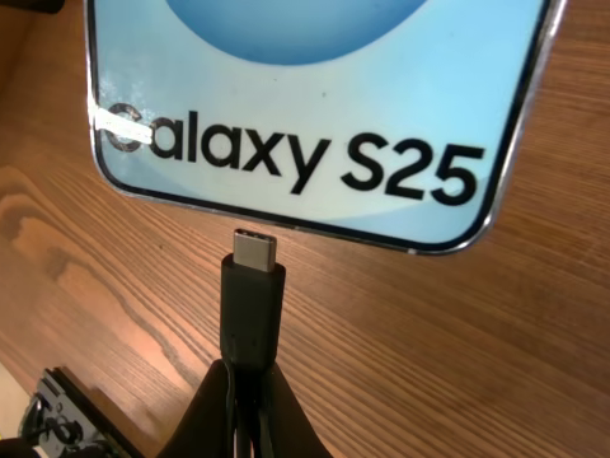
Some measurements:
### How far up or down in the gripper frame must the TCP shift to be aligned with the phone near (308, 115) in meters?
Up: 0.060 m.

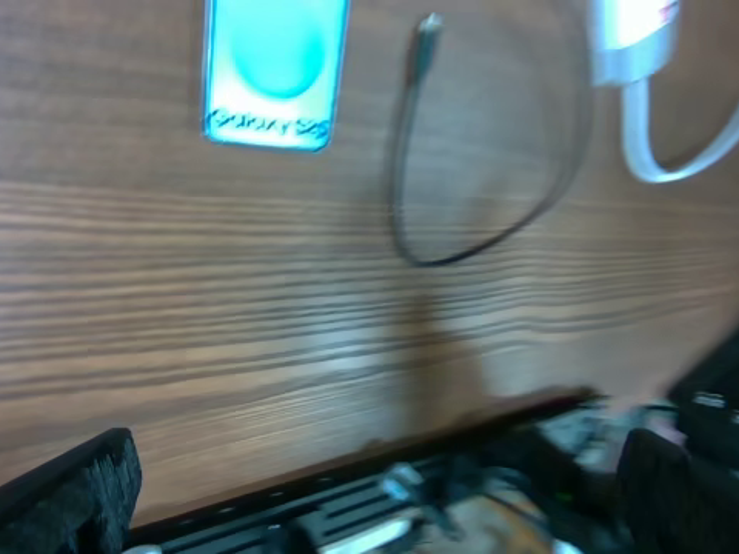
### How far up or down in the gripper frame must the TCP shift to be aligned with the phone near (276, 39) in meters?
Up: 0.070 m.

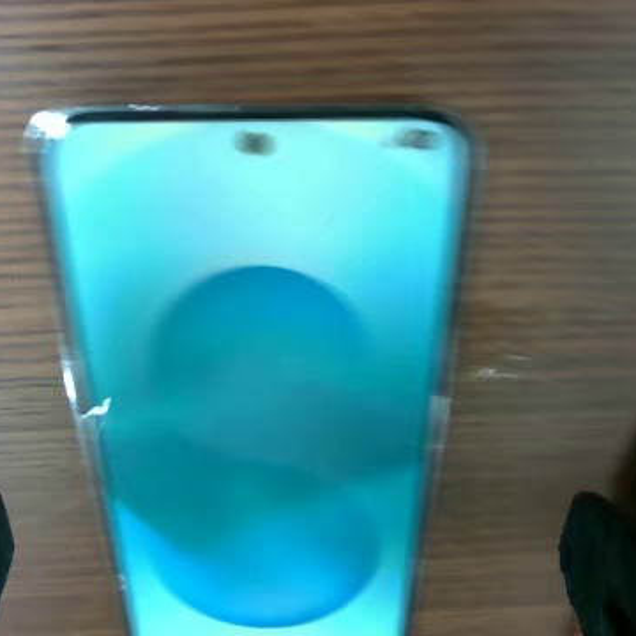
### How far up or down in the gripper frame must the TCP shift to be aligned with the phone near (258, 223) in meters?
Up: 0.044 m.

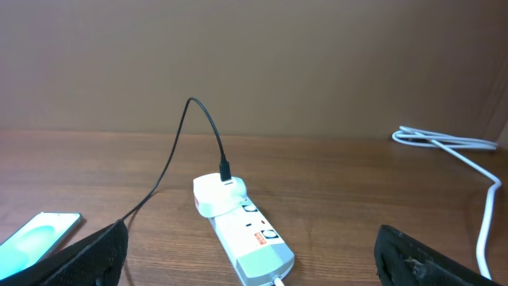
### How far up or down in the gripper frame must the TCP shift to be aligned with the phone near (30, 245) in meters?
Down: 0.178 m.

